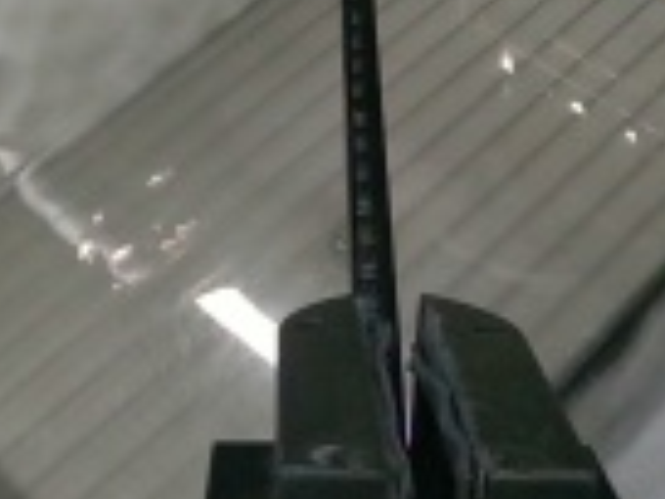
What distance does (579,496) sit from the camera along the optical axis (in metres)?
0.073

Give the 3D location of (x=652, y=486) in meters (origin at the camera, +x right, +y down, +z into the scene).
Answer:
(0.063, 0.047, 0.210)

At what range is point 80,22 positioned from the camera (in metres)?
0.252

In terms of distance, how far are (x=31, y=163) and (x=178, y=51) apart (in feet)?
0.161

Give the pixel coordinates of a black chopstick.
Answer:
(359, 61)

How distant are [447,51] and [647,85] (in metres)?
0.050

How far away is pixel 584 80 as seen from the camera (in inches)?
10.52

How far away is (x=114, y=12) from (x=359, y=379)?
193mm

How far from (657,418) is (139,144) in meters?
0.138

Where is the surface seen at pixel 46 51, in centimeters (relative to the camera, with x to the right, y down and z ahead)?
(-6.7, -4.6, 24.9)

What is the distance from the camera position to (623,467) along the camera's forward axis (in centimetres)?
21.3

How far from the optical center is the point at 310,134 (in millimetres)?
265

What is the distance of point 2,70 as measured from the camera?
243mm

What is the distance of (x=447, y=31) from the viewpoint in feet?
0.918

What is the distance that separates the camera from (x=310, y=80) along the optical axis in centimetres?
27.4
